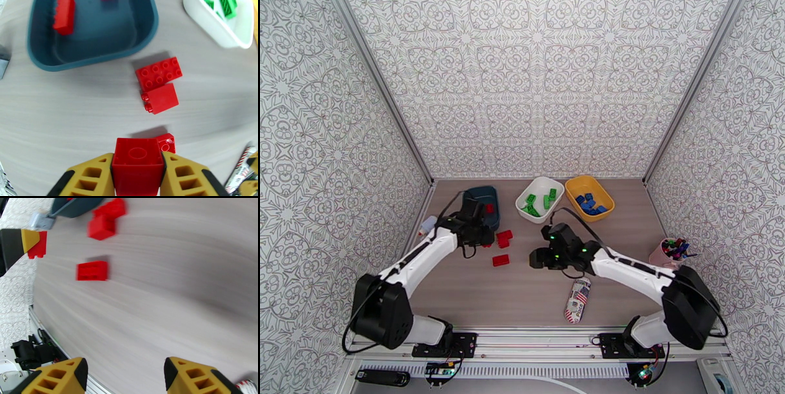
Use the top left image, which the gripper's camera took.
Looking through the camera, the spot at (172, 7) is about 20.4 centimetres away.
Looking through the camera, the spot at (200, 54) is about 21.7 centimetres away.
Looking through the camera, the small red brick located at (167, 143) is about 19.1 centimetres away.
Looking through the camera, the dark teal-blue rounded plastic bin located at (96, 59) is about 12.6 centimetres away.
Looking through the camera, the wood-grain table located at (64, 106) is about 18.4 centimetres away.
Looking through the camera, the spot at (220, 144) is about 23.7 centimetres away.
